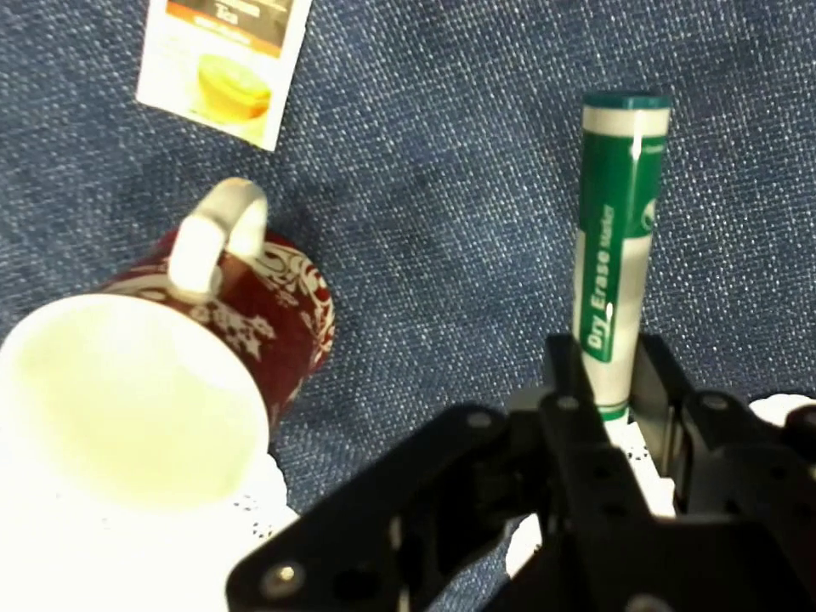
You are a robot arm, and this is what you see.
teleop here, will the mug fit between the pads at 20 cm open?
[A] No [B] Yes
[B] Yes
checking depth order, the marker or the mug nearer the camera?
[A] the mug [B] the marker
[B] the marker
